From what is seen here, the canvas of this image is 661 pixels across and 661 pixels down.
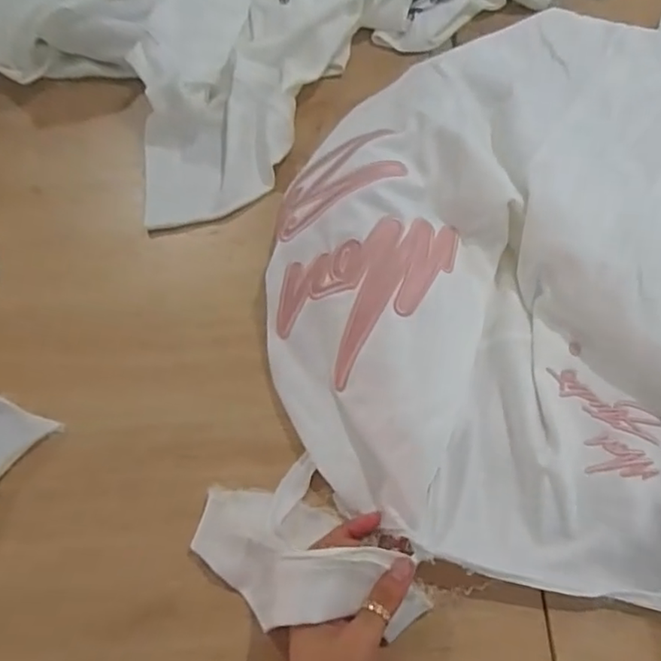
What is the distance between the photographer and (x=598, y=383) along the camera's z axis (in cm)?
44.5

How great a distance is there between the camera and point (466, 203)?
1.516 feet

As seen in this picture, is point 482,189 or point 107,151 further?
point 107,151

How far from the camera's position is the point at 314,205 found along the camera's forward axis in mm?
480

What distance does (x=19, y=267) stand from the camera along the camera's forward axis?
56.1cm

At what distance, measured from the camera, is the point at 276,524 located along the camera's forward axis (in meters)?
0.437

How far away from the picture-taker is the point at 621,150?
0.479m

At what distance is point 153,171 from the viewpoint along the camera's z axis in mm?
573

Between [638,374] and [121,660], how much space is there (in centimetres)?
41.6

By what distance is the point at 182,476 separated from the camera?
478 millimetres

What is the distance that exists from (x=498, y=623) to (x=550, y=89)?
45.7 centimetres

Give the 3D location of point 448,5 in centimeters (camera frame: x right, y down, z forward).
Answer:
(12.5, -33.6, 59.8)

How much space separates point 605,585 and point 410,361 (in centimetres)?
20.3

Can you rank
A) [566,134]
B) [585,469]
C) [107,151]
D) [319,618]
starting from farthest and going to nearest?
[107,151] > [566,134] > [585,469] > [319,618]

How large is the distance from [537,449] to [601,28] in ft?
1.434

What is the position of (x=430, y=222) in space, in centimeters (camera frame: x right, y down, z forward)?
(8.4, -8.7, 47.3)

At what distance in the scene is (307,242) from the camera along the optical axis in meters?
0.475

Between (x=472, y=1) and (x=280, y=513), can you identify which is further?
(x=472, y=1)

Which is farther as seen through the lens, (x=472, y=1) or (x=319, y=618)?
(x=472, y=1)

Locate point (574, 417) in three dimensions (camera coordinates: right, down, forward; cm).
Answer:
(18.9, 6.7, 43.7)

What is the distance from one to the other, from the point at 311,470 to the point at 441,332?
0.139 m

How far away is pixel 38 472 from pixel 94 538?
6.7 centimetres

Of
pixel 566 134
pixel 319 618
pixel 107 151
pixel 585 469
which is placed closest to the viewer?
pixel 319 618
